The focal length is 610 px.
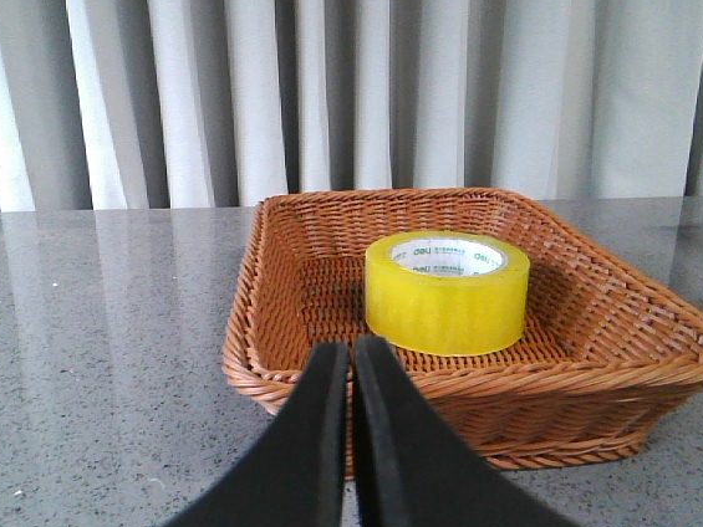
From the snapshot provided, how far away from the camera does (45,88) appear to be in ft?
2.326

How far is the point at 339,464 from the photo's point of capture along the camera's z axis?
8.4cm

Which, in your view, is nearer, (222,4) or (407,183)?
(222,4)

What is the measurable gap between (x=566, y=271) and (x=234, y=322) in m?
0.246

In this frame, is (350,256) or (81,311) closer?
(81,311)

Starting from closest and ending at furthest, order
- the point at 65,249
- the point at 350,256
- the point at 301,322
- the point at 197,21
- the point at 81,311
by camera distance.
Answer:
1. the point at 301,322
2. the point at 81,311
3. the point at 350,256
4. the point at 65,249
5. the point at 197,21

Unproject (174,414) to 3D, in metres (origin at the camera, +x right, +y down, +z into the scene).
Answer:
(-0.098, 0.084, 0.349)

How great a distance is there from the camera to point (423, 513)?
0.208 feet

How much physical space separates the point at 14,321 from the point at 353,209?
285 millimetres

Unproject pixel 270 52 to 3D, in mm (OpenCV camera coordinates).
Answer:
(-93, -244, 695)

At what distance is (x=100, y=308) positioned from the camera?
0.484m

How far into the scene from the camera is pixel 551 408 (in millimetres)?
276

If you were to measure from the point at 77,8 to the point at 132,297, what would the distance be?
36.1 cm

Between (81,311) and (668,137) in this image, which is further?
(668,137)

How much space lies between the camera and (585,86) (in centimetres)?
73.8

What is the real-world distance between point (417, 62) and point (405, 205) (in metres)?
0.252

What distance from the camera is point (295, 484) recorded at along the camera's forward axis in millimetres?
69

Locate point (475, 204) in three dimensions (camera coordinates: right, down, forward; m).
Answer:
(0.117, -0.056, 0.570)

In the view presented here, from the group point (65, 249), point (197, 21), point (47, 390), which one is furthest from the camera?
point (197, 21)

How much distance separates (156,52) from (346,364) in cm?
68.3

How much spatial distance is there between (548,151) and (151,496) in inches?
24.66

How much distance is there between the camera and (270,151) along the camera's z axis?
29.25 inches

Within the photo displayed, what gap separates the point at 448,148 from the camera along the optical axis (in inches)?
29.35
